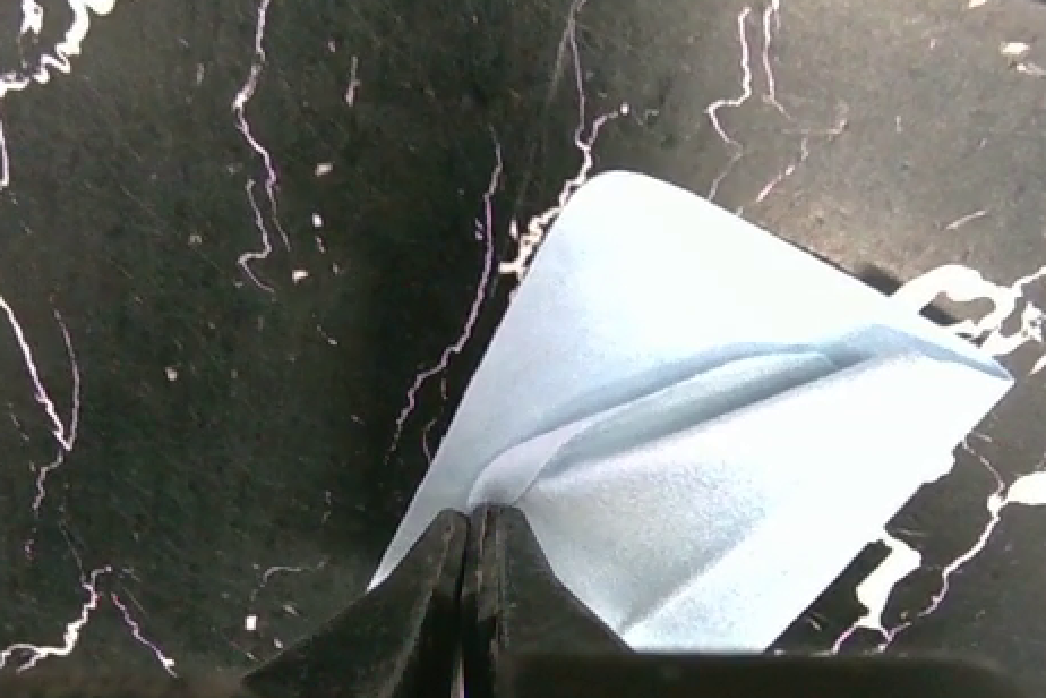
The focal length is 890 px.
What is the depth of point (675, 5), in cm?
11.1
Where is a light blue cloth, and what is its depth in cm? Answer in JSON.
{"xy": [702, 409], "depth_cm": 13.5}
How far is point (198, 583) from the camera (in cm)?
16.6
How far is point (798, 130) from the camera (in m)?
0.116
